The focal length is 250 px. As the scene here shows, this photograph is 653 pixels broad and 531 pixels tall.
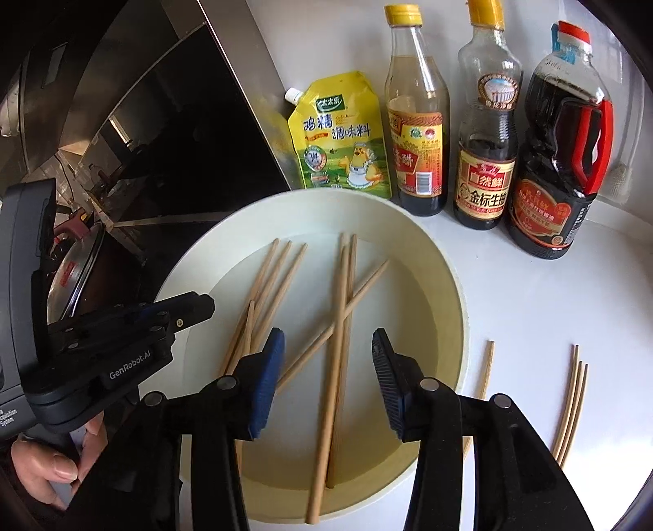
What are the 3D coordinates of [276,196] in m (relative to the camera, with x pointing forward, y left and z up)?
(0.255, 0.054, 0.088)

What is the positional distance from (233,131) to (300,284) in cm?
20.5

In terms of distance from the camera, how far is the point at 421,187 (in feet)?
0.825

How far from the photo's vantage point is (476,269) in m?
0.236

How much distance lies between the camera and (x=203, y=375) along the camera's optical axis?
0.227 metres

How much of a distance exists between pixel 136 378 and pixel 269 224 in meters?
0.230

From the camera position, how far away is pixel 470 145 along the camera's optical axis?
0.623 feet

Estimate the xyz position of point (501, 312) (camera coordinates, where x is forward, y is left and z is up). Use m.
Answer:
(0.203, -0.171, -0.033)

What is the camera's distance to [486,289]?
220 millimetres

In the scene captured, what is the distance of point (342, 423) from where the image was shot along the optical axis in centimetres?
17.2

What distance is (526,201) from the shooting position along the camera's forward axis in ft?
0.622

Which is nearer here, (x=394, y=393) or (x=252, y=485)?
(x=394, y=393)

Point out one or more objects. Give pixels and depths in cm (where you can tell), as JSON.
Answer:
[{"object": "white counter", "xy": [531, 294], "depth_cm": 20.0}, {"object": "yellow seasoning pouch", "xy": [343, 139], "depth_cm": 28.6}, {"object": "soy sauce bottle", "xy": [486, 155], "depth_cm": 18.2}, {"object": "plate", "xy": [381, 367], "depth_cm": 10.0}, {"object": "red handle", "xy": [603, 155]}, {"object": "yellow-capped vinegar bottle", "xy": [416, 123], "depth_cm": 18.9}]

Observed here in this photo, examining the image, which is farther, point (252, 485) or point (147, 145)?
point (147, 145)

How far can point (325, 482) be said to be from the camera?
144 millimetres

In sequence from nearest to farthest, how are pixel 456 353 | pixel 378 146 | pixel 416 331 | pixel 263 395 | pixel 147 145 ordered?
pixel 263 395
pixel 456 353
pixel 416 331
pixel 378 146
pixel 147 145

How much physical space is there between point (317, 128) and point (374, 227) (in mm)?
163

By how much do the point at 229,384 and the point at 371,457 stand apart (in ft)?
0.456
